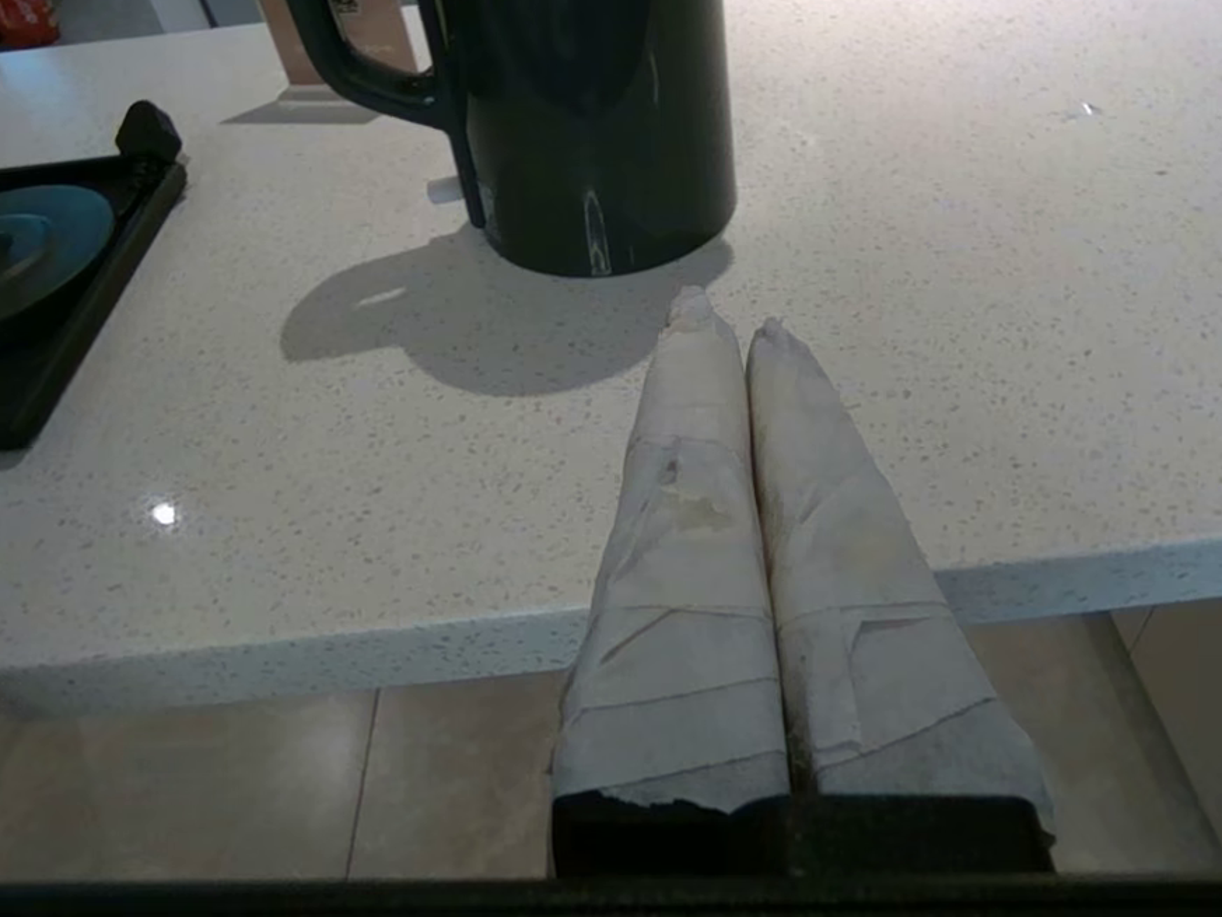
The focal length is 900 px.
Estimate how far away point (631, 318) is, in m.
0.421
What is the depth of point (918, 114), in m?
0.531
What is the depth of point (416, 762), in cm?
114.1
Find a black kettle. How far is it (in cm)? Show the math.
Location: (569, 79)
Opposite edges: (338, 93), (729, 93)
Apparent size = 729 − 338 = 391 px
True size ≈ 18.1 cm
Distance = focal length × true size / apparent size = 900 × 18.1 / 391 = 41.7 cm
